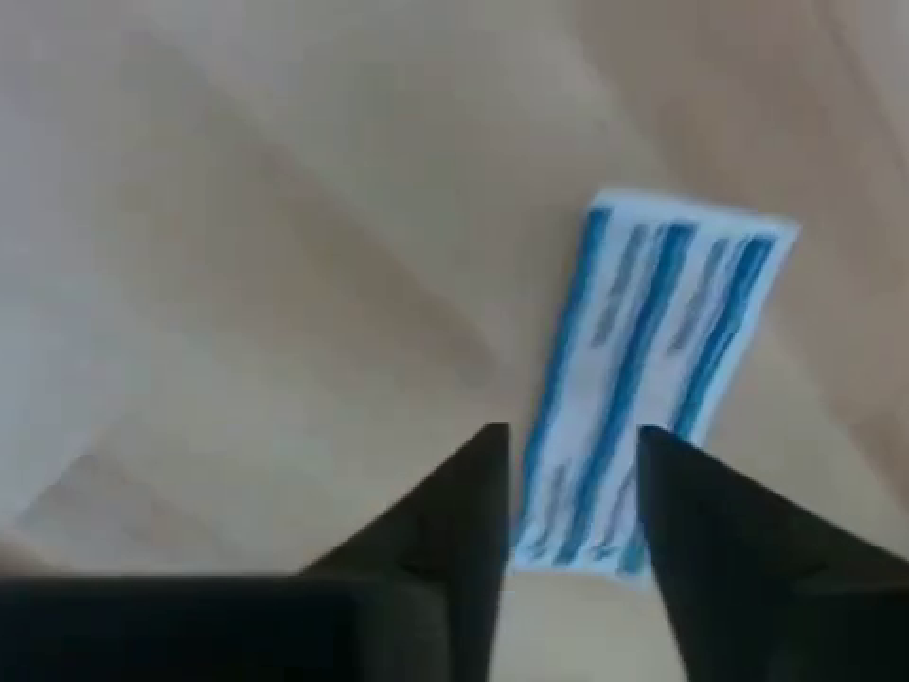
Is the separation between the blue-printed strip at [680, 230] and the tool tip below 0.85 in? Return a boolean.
False
